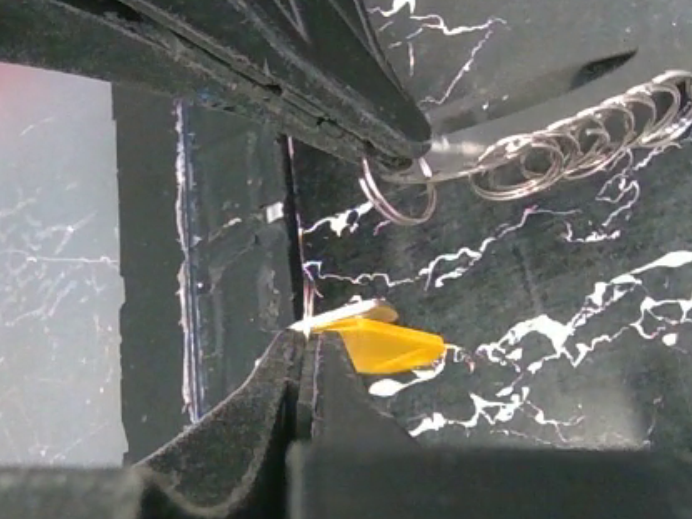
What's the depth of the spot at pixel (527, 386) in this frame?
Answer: 261 mm or so.
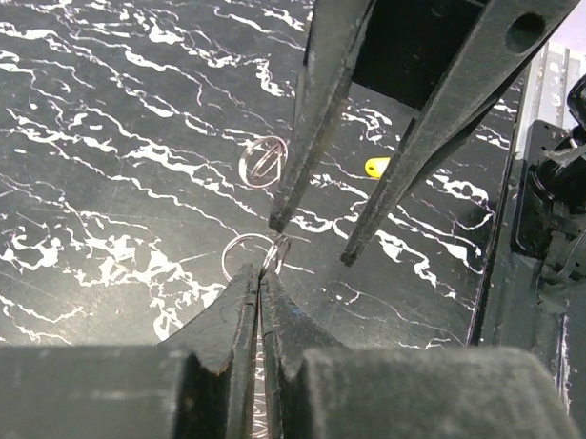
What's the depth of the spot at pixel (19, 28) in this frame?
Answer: 446 mm or so.
